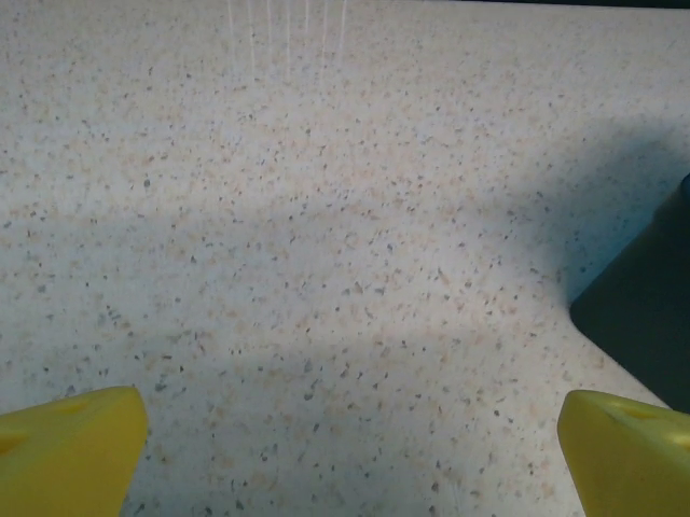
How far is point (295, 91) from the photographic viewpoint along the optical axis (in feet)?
0.914

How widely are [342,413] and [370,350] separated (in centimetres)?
2.7

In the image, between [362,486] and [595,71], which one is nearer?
[362,486]

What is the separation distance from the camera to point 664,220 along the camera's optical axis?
0.441 feet

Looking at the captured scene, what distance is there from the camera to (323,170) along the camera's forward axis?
0.759 ft

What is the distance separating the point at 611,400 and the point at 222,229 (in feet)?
0.544

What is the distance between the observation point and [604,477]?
0.078 metres

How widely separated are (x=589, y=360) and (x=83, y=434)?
178 millimetres

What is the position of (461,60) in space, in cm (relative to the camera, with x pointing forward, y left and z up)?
(32.7, -9.2, 15.5)

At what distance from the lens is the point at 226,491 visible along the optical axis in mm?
132

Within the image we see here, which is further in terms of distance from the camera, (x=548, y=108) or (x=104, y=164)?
(x=548, y=108)

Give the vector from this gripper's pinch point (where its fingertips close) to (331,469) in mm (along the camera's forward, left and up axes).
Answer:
(46, 6, -36)

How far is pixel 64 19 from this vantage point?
313 mm

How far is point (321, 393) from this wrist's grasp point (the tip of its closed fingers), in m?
0.064

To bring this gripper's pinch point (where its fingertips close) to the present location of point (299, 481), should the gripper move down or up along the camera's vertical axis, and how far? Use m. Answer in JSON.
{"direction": "down", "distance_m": 0.039}

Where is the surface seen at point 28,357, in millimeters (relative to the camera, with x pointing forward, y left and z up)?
(153, 117, -37)

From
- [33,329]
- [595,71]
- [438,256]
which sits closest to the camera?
[33,329]

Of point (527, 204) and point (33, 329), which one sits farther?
point (527, 204)

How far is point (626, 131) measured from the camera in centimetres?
28.5

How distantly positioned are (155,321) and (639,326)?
0.614 ft

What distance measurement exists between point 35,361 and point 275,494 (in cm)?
10.1

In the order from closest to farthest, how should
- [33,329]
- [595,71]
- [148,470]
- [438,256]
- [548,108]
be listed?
[148,470]
[33,329]
[438,256]
[548,108]
[595,71]

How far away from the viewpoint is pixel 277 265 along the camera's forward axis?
0.618ft

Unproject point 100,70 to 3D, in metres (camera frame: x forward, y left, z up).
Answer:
(0.274, 0.161, 0.124)

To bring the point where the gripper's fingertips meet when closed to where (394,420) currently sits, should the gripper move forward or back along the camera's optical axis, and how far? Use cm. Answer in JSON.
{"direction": "forward", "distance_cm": 5.8}

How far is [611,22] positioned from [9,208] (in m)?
0.514

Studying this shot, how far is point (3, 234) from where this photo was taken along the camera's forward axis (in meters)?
0.186
